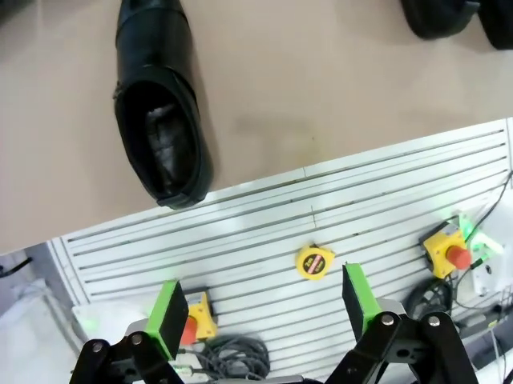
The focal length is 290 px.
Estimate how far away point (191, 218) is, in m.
0.486
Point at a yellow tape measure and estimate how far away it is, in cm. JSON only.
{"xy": [314, 261], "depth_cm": 48.6}
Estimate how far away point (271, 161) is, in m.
0.329
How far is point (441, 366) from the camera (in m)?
0.070
